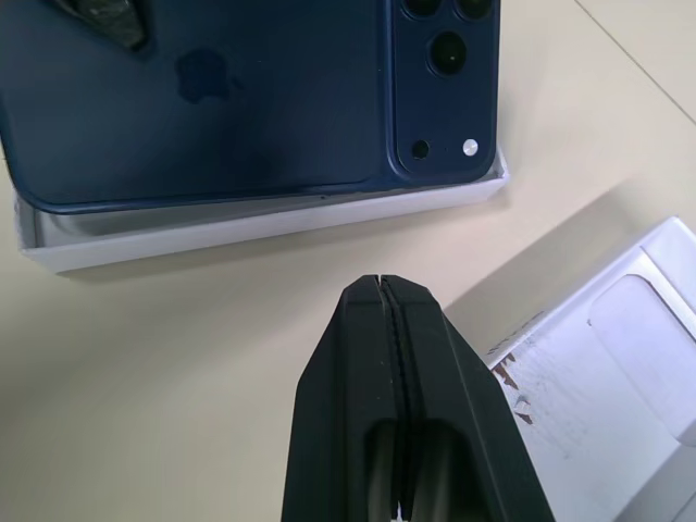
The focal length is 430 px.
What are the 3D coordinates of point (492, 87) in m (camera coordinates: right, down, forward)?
(0.055, -0.063, 0.155)

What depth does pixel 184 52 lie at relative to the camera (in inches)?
4.68

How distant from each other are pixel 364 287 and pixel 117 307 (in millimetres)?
93

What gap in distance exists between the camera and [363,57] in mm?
141

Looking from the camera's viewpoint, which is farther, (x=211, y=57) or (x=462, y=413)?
(x=211, y=57)

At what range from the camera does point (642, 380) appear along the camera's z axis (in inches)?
6.80

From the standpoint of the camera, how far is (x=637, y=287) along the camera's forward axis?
186 mm

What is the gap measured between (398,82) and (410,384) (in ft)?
0.375

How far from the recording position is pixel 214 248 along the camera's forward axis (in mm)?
150

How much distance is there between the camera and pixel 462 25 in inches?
5.82

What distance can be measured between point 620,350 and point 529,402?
0.050 m

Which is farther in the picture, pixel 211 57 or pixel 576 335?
pixel 576 335

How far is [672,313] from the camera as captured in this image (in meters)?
0.184

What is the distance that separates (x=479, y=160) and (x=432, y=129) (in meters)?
0.023

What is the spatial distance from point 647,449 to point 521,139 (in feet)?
0.460

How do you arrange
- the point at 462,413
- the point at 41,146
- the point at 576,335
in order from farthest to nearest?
the point at 576,335 > the point at 41,146 > the point at 462,413

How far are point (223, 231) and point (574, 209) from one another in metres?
0.158

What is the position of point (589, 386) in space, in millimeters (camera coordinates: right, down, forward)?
(97, 50, 167)

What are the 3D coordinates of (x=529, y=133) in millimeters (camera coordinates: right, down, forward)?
(90, -61, 205)

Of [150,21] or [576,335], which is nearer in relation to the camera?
[150,21]

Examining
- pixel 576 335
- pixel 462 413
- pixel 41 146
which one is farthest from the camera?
pixel 576 335

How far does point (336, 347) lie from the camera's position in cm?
6.9

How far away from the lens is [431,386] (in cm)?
6.1
